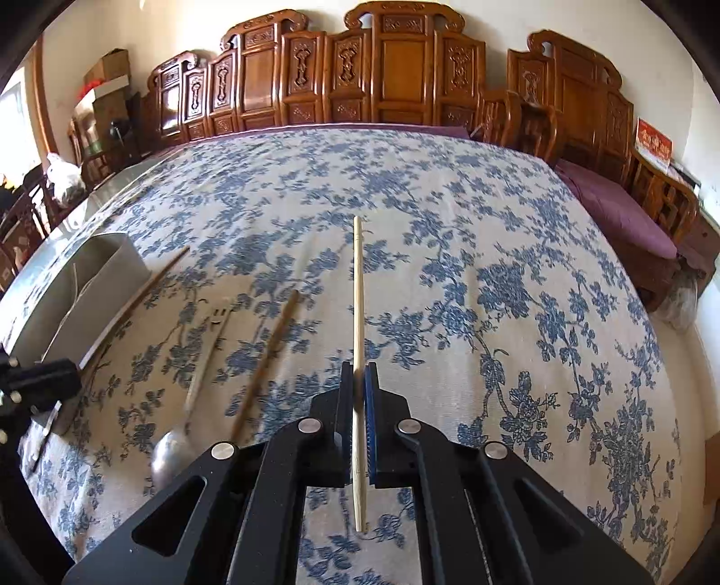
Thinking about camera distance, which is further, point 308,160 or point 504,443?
point 308,160

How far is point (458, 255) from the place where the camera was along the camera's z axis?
9.11 inches

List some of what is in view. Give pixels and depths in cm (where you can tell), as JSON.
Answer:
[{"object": "pale chopstick", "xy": [358, 293], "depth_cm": 15.7}, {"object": "purple cushioned bench", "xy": [620, 207]}]

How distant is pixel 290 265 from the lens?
0.753 feet

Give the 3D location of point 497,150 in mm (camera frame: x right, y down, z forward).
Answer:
(294, -323, 465)

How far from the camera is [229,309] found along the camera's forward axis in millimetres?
198

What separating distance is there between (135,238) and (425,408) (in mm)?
412

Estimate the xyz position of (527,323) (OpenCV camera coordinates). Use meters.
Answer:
(0.127, 0.015, 0.180)

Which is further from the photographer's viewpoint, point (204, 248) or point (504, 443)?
point (204, 248)

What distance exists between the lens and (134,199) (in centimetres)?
39.6

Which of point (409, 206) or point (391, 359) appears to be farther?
point (409, 206)

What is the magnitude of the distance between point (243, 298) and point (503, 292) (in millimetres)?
207

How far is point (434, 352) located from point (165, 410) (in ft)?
0.601

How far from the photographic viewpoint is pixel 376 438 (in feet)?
0.251

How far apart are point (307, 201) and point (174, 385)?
0.785ft

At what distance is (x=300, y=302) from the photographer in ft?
0.659

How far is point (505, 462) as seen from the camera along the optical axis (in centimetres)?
6.0

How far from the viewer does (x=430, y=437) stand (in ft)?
0.244
